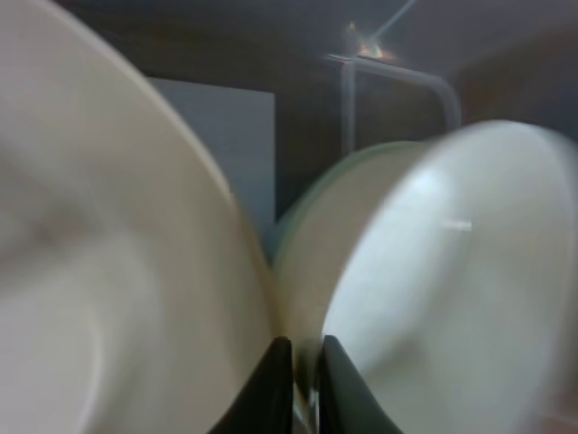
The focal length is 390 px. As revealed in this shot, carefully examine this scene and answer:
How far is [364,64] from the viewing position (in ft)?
0.67

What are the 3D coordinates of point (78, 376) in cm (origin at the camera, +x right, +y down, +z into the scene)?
(-7.1, 5.4, 13.5)

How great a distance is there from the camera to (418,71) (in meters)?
0.22

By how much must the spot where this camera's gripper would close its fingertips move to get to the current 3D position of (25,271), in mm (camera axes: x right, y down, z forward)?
(-89, -16, 35)

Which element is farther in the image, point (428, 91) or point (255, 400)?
point (428, 91)

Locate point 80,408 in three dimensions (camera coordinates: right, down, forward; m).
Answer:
(-0.071, 0.065, 0.135)

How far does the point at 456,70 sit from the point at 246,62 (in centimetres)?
12.7

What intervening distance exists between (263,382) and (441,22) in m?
0.23

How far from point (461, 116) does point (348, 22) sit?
0.287 ft

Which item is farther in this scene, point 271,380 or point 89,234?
point 89,234

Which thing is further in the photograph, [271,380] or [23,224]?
[23,224]

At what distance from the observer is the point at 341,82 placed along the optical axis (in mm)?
198

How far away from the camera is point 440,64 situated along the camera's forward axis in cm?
22.1

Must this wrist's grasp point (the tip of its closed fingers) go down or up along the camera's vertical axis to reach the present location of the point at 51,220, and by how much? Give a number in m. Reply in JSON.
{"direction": "up", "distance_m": 0.033}

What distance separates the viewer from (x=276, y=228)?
179mm

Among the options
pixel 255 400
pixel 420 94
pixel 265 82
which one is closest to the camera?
pixel 255 400

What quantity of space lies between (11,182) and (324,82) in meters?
0.14

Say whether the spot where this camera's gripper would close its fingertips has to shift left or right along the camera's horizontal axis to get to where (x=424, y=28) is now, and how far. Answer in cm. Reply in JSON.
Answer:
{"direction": "right", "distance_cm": 7.3}

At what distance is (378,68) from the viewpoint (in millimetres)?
206

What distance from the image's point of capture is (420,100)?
0.712ft

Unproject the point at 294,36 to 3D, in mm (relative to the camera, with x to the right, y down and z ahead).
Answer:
(3, -87, 189)

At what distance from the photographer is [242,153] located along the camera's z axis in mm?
175

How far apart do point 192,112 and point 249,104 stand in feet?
0.09

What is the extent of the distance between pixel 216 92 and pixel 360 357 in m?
0.13

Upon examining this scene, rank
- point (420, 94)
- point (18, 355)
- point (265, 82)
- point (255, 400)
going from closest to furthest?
point (255, 400)
point (18, 355)
point (265, 82)
point (420, 94)

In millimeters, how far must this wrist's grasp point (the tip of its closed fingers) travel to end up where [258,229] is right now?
87

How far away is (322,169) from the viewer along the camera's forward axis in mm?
191
